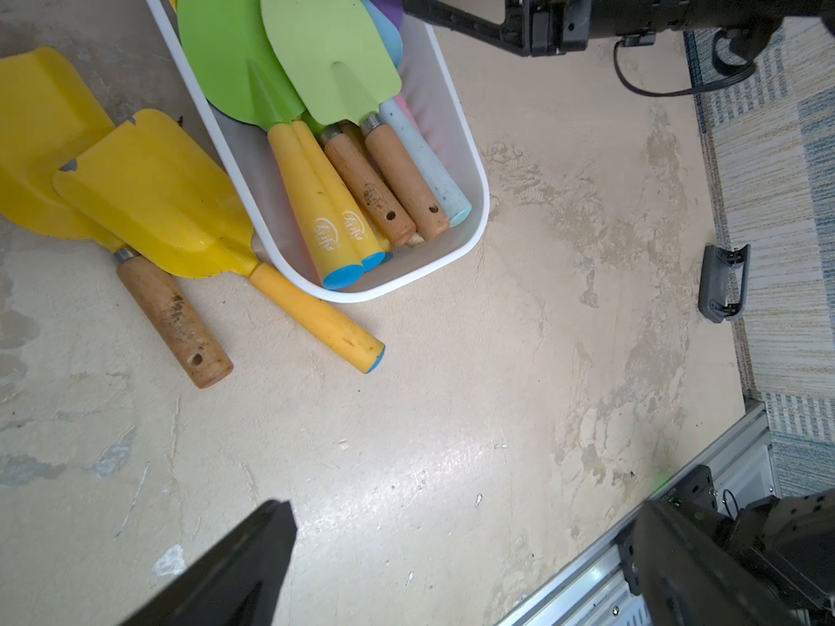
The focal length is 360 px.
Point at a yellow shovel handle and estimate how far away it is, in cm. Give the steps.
Location: (323, 321)
Edges: (254, 269), (378, 362)
Size in the image = √((378 - 254)² + (362 - 269)²) = 155 px
True size ≈ 10.2 cm
Depth = focal length × true size / size in the image = 360 × 10.2 / 155 = 23.7 cm
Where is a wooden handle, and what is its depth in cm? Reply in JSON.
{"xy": [155, 290], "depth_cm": 20.8}
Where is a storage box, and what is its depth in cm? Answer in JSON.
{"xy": [453, 131], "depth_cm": 27.6}
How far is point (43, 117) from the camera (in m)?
0.20
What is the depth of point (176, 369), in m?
0.23
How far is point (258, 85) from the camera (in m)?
0.22
